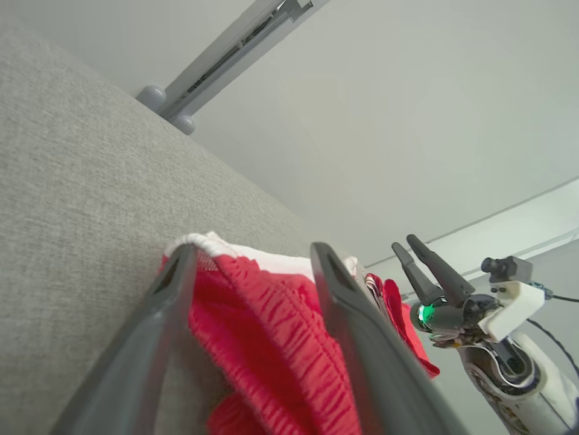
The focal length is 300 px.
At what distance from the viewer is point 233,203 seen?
0.236m

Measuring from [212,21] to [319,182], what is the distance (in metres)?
0.454

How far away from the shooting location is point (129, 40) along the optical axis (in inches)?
17.09

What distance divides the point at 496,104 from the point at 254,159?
555mm

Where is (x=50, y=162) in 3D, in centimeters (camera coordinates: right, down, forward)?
(-9.0, -2.1, 10.4)

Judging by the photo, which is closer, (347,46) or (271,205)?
(271,205)

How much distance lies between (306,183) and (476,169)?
0.506m

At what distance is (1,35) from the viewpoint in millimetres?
113

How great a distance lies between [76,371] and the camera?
7.8cm

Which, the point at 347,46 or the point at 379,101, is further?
the point at 379,101

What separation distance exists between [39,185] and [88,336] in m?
0.056

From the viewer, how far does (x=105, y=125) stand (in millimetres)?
143

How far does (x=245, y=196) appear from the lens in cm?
26.7

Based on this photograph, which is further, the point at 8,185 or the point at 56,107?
the point at 56,107

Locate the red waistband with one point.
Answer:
(266,338)

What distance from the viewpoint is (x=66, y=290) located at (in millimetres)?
86

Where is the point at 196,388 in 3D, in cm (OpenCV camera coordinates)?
(-3.9, 7.3, 11.9)

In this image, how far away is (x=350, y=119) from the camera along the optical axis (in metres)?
0.648
